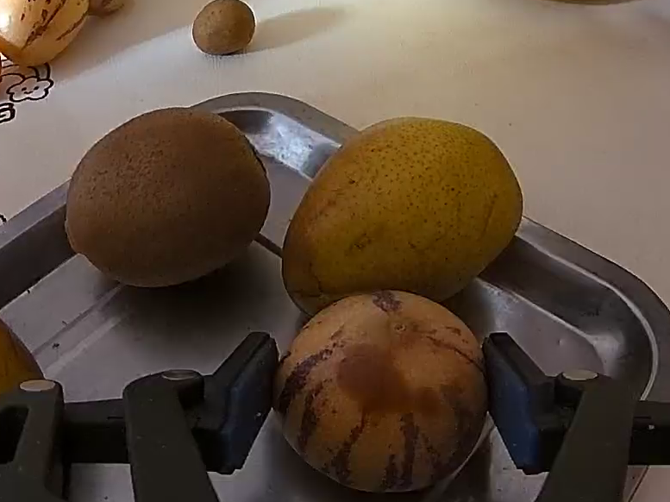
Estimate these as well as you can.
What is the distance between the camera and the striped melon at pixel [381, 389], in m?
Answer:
0.120 m
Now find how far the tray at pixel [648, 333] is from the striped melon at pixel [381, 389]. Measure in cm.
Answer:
9.4 cm
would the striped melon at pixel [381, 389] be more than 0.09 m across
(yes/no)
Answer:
no
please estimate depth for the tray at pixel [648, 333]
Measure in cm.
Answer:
17.3 cm
